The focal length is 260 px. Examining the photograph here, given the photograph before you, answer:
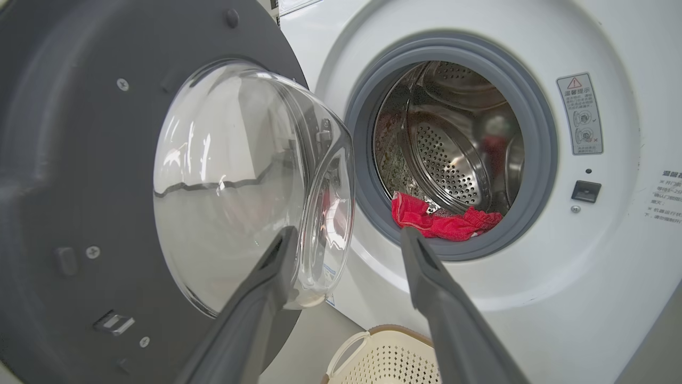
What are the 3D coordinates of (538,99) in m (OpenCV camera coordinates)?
(0.210, -0.120, 0.270)

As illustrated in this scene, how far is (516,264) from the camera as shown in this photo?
349 millimetres

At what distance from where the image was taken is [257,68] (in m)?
0.280

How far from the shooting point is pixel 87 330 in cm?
14.3

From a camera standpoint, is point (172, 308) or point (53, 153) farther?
point (172, 308)

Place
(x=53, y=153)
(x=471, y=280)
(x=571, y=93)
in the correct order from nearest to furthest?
(x=53, y=153)
(x=571, y=93)
(x=471, y=280)

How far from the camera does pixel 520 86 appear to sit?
0.905 ft

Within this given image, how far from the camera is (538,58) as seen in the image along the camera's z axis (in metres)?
0.258

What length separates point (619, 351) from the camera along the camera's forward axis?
280 millimetres

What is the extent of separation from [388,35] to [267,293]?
403 millimetres

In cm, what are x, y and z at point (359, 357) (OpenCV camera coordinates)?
(3.7, 27.9, 50.2)

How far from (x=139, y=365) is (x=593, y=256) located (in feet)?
1.411

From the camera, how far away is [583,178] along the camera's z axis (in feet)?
0.877

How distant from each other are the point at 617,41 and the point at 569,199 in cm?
15.3

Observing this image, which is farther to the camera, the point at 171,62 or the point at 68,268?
the point at 171,62

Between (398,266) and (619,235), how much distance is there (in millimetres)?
318

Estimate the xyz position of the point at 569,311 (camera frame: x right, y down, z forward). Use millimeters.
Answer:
(277, 120, 305)

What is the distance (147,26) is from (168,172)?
0.098 m

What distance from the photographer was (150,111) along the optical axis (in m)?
0.177

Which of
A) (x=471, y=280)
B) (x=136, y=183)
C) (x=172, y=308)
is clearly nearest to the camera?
(x=136, y=183)

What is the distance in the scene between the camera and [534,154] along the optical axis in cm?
28.8

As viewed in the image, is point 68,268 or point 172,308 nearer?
point 68,268

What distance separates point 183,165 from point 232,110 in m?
0.066
